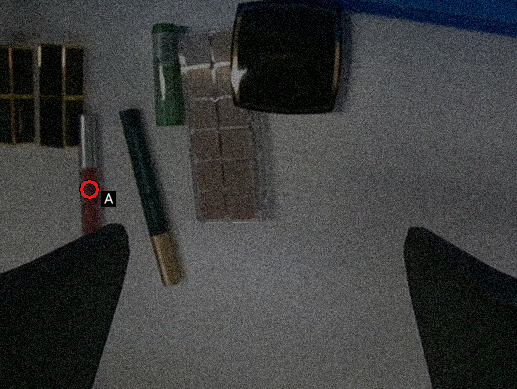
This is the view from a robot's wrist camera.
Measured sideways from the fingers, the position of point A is 14 cm left.
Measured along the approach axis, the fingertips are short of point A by 14 cm.
